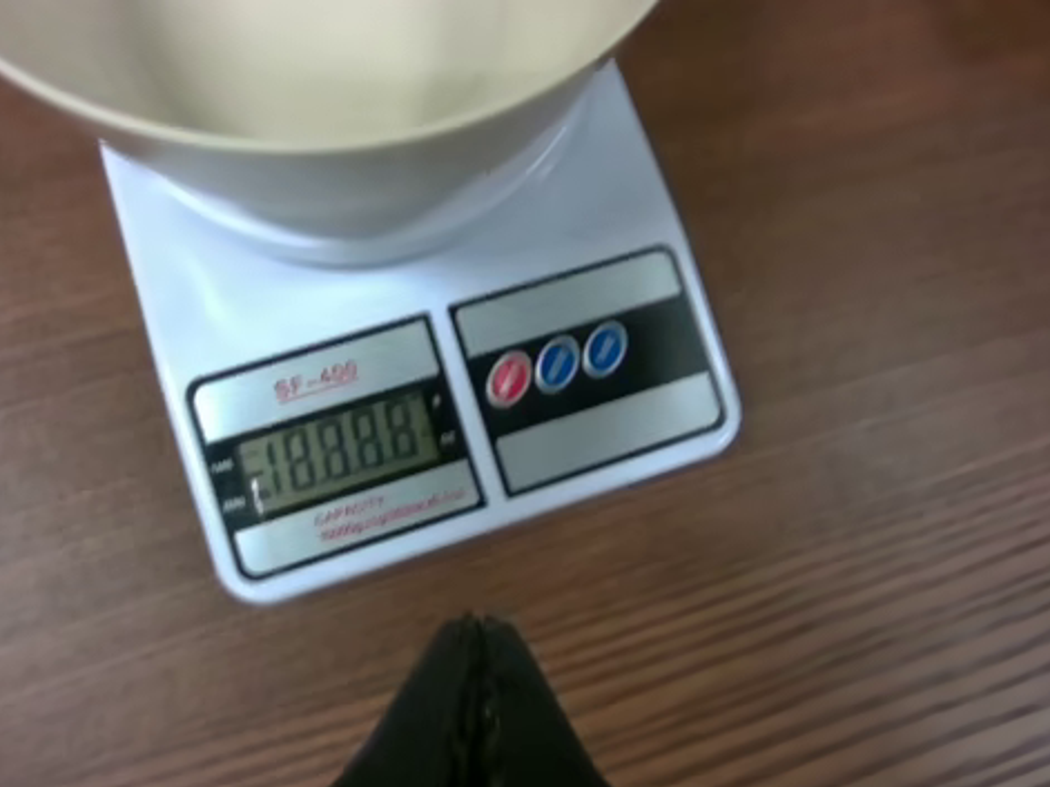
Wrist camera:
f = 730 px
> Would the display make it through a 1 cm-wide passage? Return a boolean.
False
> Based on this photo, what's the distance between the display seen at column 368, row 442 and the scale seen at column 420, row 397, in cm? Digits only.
1.8
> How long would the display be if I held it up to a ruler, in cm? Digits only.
5.1
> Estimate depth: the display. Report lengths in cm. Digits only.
19.4
